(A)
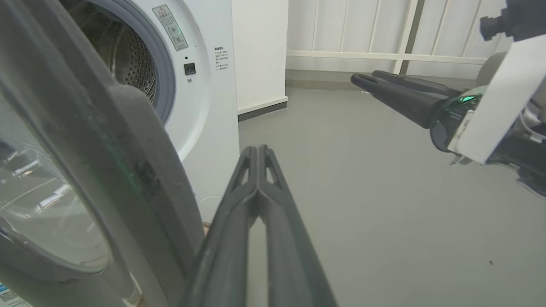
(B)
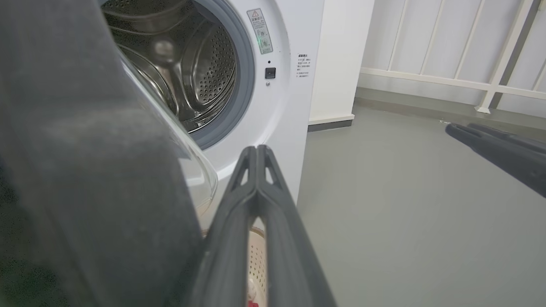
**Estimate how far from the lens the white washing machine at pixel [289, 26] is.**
44.1 cm

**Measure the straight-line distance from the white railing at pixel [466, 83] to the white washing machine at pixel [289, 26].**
142.0 cm

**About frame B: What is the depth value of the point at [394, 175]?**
100.8 cm

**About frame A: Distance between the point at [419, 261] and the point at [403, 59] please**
128.2 cm

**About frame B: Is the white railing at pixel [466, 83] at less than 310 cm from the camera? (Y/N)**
Y

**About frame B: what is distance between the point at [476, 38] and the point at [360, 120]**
73.6 cm

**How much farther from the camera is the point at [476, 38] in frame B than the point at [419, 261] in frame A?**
60.8 cm

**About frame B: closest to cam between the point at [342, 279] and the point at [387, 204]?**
the point at [342, 279]

